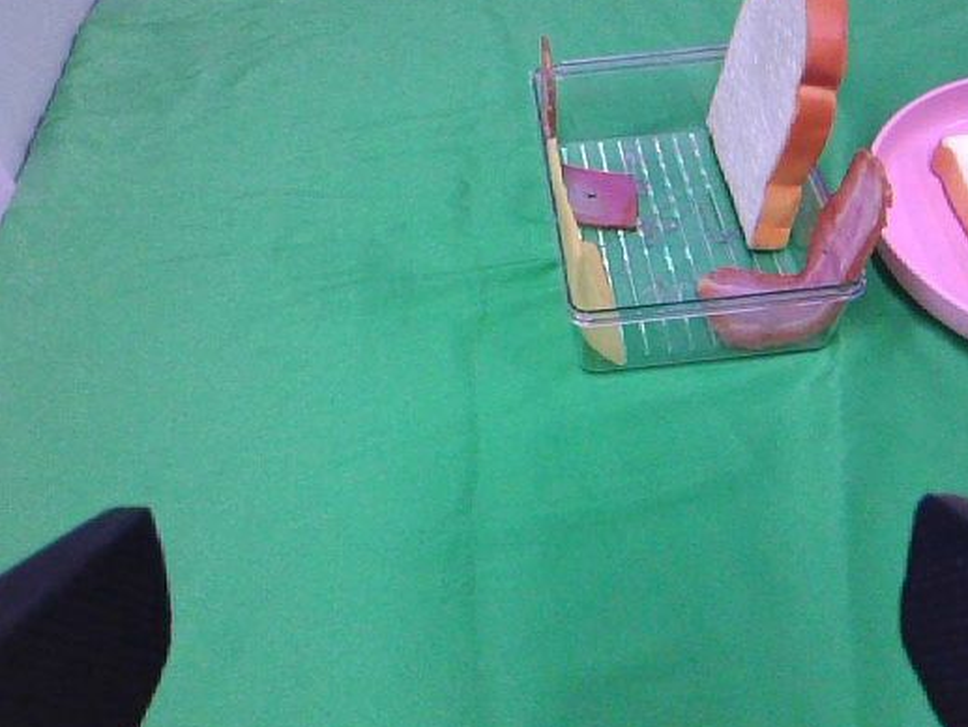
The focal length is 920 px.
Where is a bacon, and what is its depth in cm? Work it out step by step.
Position in the image: (850, 222)
Edge pixels: (722, 337), (891, 200)
Size in pixels = sqrt((891 - 722)^2 + (337 - 200)^2) = 218 px
True size: about 9.6 cm
Depth = focal length * true size / size in pixels = 920 * 9.6 / 218 = 40.5 cm
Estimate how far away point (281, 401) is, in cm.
44.3
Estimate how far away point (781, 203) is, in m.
0.46
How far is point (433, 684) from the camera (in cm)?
35.6
